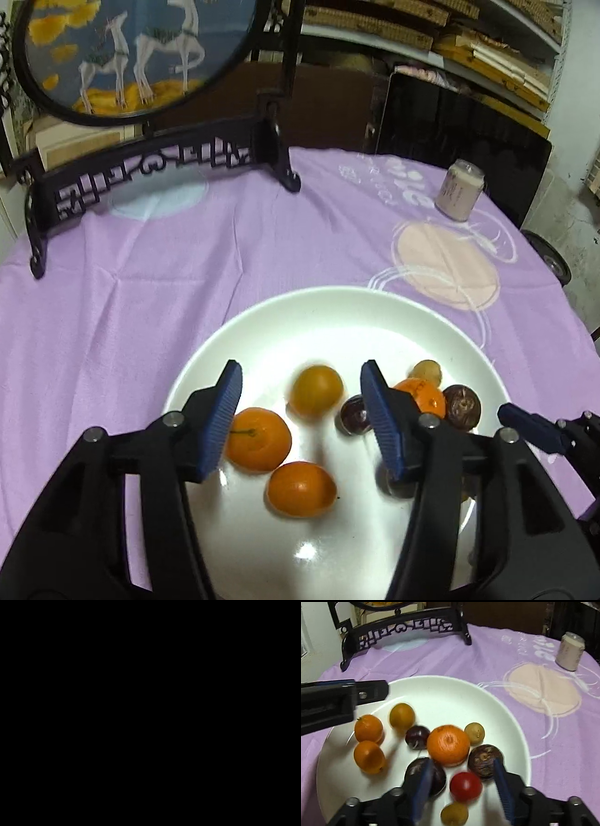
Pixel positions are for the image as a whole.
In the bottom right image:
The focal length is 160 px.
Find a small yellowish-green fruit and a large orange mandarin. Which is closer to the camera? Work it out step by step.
Small yellowish-green fruit: at (454, 813), depth ≈ 12.3 cm
Large orange mandarin: at (448, 745), depth ≈ 15.6 cm
Comparison: 12.3 < 15.6
Closer: small yellowish-green fruit
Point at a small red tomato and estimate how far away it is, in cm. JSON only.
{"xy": [466, 787], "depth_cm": 13.2}
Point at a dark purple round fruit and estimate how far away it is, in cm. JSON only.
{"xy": [484, 760], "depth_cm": 15.4}
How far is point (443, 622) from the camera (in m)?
0.40
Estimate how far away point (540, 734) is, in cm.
20.7
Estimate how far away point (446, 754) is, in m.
0.16
